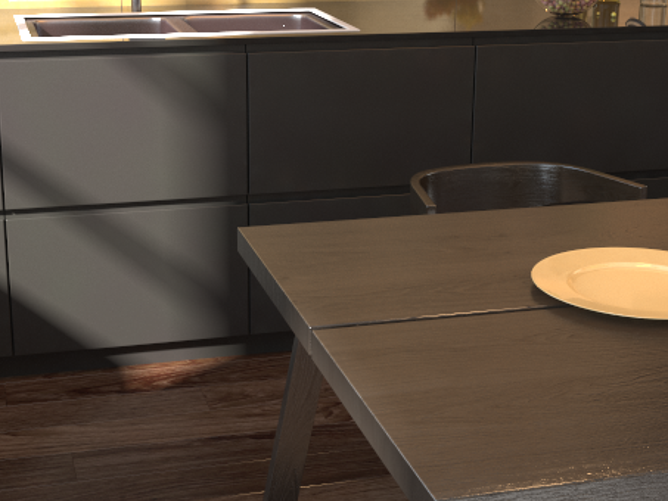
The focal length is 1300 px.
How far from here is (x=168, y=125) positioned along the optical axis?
3343mm

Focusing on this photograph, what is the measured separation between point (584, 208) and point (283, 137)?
1079 mm

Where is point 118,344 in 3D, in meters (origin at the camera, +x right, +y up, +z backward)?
(-0.57, -0.25, -3.48)

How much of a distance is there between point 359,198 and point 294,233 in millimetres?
1155

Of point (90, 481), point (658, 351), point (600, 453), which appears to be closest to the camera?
point (600, 453)

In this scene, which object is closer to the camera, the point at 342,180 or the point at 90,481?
the point at 90,481

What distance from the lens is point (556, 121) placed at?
3636 millimetres

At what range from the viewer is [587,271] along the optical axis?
86.6 inches

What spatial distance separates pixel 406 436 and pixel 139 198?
1.92 meters

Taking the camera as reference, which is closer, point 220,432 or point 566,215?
point 566,215

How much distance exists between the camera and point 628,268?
2.22 m

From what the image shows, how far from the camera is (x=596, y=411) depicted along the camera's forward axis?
1.67 meters

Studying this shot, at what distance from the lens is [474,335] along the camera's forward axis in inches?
75.6

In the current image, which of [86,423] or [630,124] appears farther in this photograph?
[630,124]

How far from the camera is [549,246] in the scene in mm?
2341

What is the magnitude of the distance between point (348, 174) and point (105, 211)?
0.65m

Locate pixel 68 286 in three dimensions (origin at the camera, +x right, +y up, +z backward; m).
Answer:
(-0.69, -0.09, -3.40)

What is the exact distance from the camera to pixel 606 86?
3646 millimetres

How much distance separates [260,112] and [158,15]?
0.76m

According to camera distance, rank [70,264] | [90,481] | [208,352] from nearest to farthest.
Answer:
[90,481], [70,264], [208,352]

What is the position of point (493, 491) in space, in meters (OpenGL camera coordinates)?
(0.18, -0.27, -1.46)

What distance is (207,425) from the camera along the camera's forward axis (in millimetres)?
3195

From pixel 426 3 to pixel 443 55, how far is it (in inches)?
24.5
